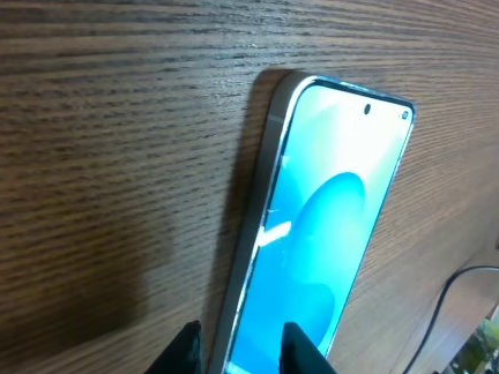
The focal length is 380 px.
What horizontal-and-vertical displacement aligns the gripper with the phone, in cm? Right by 2.7 cm / up by 4.6 cm
Going 2.3 cm along the direction the fingers point: short of the phone still? Yes
